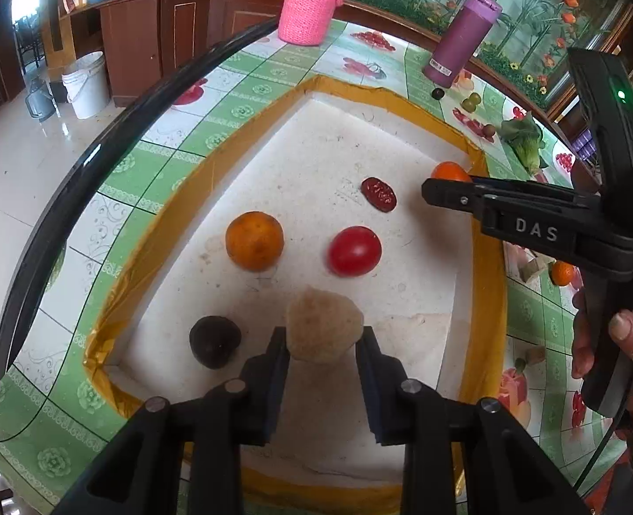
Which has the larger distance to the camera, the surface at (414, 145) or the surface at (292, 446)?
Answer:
Given the surface at (414, 145) and the surface at (292, 446), the farther one from the lens is the surface at (414, 145).
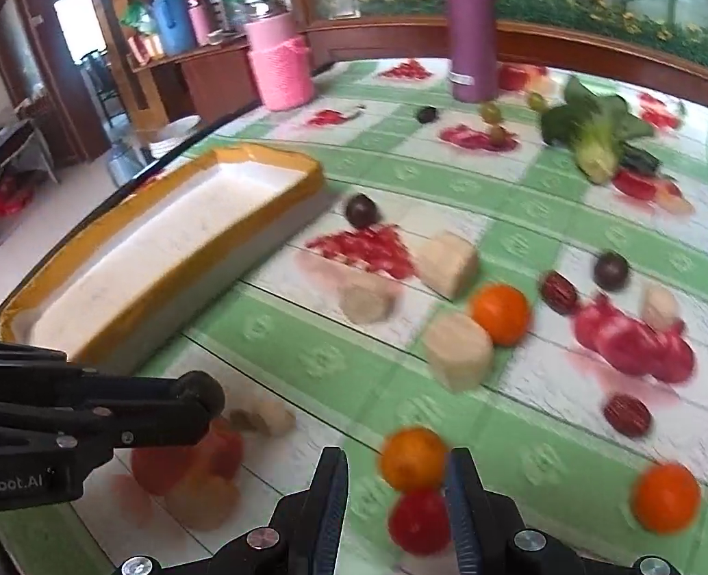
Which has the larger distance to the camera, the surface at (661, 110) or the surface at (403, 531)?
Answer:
Given the surface at (661, 110) and the surface at (403, 531), the farther one from the lens is the surface at (661, 110).
